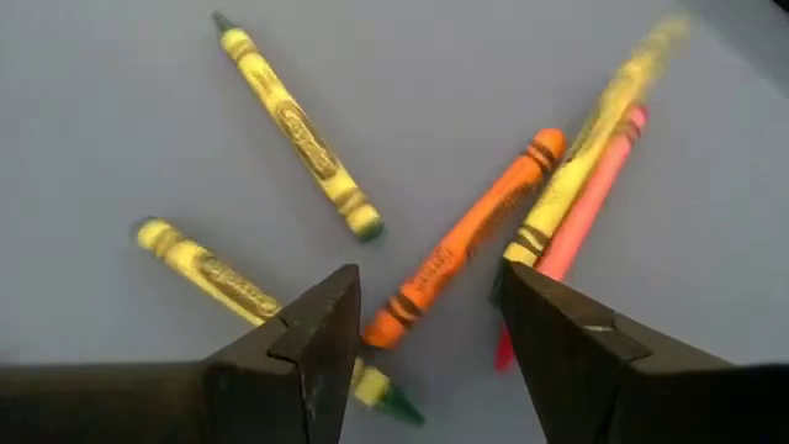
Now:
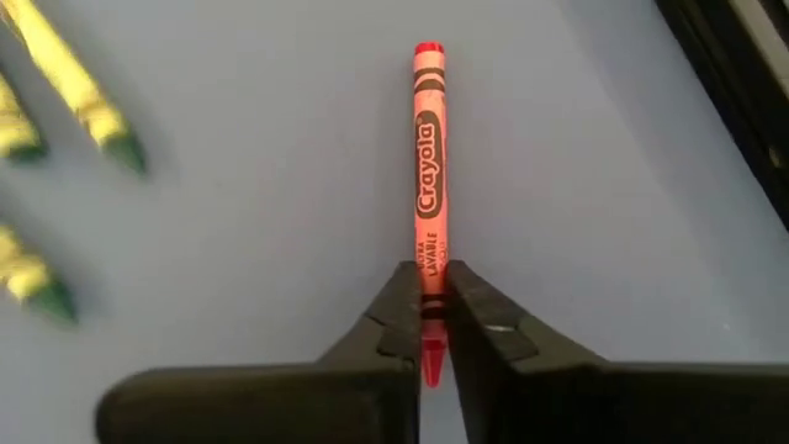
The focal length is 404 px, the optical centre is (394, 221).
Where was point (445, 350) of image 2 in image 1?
on the gripper
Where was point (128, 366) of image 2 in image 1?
out of view
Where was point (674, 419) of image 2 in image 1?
on the gripper
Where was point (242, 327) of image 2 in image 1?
hidden
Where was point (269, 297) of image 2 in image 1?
hidden
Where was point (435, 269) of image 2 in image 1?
moved
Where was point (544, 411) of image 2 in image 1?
on the gripper
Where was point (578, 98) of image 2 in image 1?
out of view
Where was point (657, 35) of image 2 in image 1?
out of view
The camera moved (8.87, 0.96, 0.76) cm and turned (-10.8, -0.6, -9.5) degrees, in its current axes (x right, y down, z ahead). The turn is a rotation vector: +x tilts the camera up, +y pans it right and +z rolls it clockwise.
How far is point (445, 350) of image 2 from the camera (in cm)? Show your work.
Same point in image 1: it moves with the camera, so can't triangulate
Depth ≈ 10.6 cm
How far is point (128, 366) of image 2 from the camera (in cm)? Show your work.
Same point in image 1: out of view, so can't triangulate
Depth ≈ 10.5 cm
